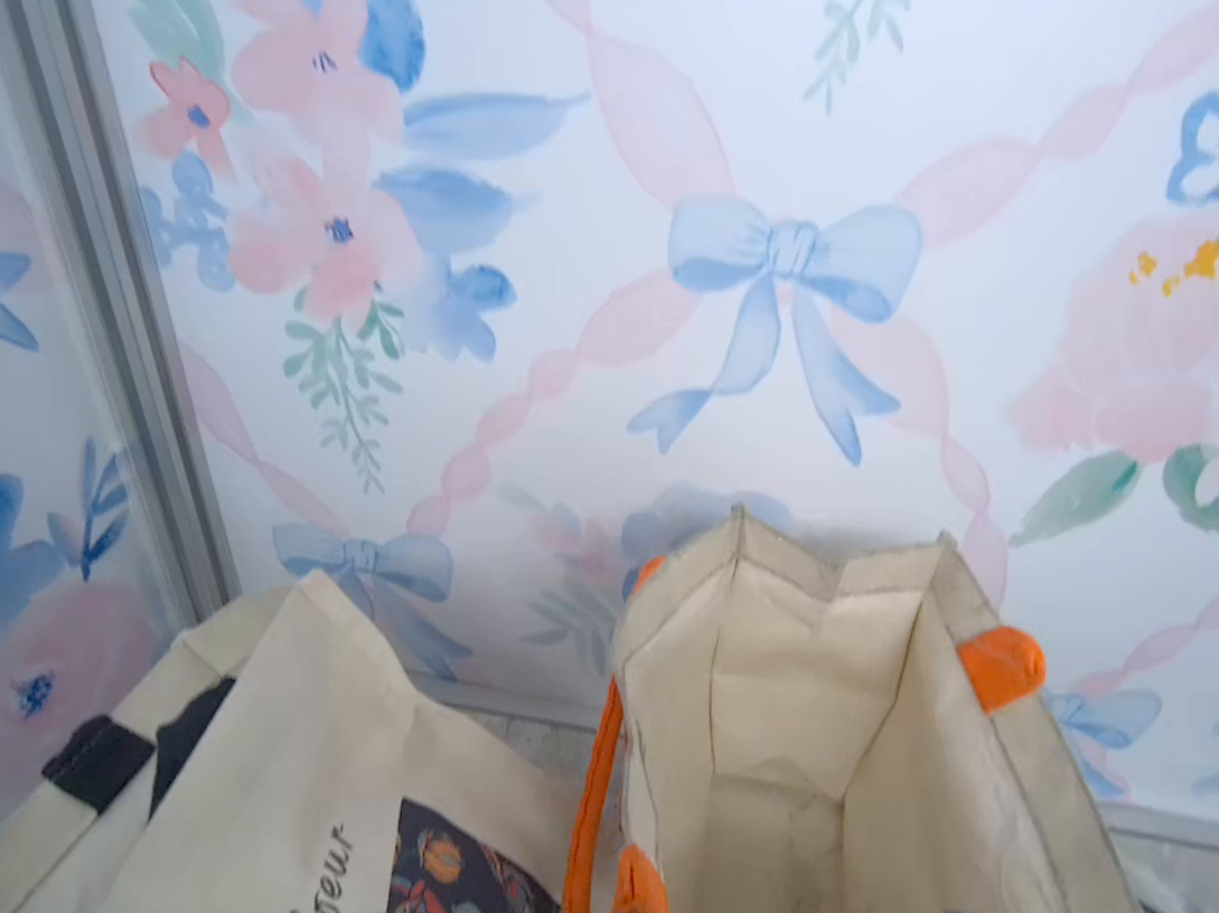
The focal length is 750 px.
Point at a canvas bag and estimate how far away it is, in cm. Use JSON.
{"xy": [856, 791], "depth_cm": 54.5}
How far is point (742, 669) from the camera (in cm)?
51.0
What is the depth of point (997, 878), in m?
0.35
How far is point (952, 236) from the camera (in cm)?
42.4
